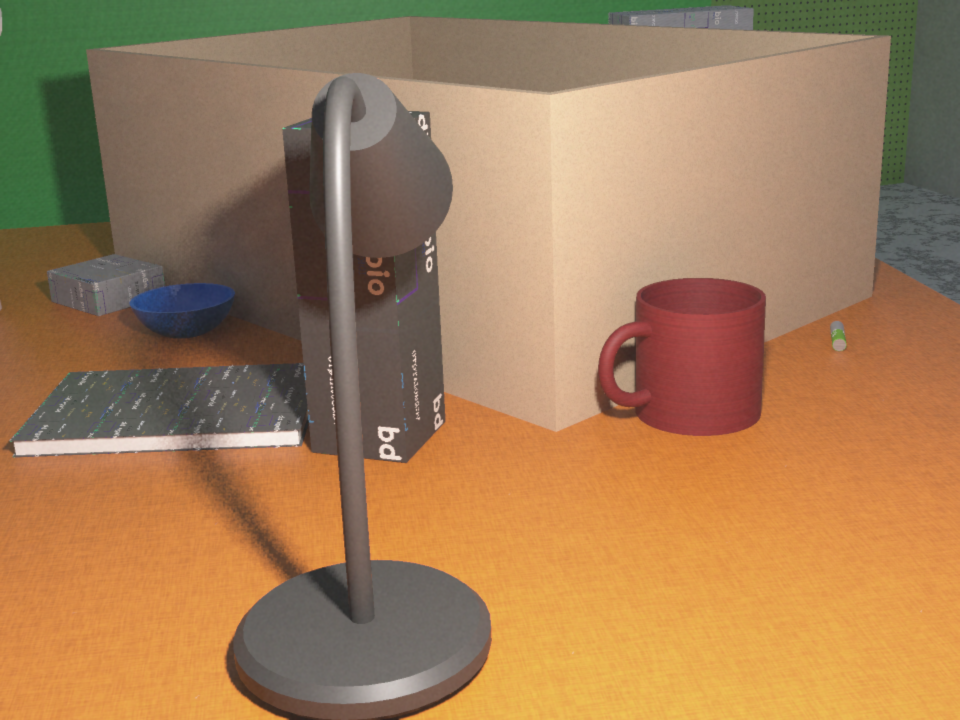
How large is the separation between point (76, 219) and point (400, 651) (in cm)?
119.6

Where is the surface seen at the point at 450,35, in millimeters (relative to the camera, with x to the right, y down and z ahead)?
(-33, -358, 1360)

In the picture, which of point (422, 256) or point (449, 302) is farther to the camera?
point (449, 302)

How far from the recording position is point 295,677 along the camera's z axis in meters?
0.529

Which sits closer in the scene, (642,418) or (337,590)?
(337,590)

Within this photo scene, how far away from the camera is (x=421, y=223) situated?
638 mm

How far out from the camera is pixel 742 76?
0.871 meters

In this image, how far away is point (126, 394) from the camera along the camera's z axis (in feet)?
2.878

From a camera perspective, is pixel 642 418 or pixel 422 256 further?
pixel 642 418

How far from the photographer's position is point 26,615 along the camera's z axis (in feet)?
2.034

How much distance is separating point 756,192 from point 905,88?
477.7 centimetres

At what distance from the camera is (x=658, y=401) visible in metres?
0.806

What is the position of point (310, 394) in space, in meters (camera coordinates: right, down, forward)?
(-0.108, 0.022, 0.783)

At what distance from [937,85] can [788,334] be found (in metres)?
4.610

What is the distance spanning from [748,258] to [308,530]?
415 millimetres

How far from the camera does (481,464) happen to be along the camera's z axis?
77.1 cm

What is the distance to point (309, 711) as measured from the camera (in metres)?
0.523

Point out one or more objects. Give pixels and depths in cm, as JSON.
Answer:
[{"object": "book", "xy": [169, 411], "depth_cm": 84.3}, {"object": "box", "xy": [103, 283], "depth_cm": 109.7}]
